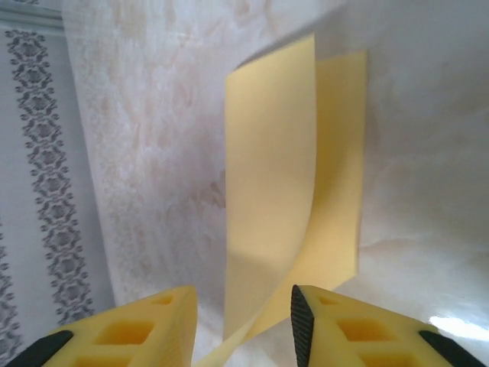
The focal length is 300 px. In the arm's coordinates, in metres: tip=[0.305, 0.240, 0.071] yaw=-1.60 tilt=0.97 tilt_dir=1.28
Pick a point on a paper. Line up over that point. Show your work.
Paper: at (296, 106)
Where the gripper would land: (364, 249)
Gap right in the image ≈ -0.038 m
Gap up in the image ≈ 0.059 m
Image right, in the arm's axes = (cos(yaw), sin(yaw)) = (cos(-1.60), sin(-1.60)) = (-0.029, -1.000)
Image up, in the arm's axes = (-sin(yaw), cos(yaw)) = (1.000, -0.029)
Move = gap right × image right + gap up × image up = -0.038 × (-0.029, -1.000) + 0.059 × (1.000, -0.029) = (0.060, 0.036) m
New position = tip + move = (0.305, 0.240) + (0.060, 0.036) = (0.365, 0.276) m
Distance to move = √(0.060² + 0.036²) = 0.070 m
Lined up before the move (within 0.02 m)? 0.070 ≥ 0.02, so no
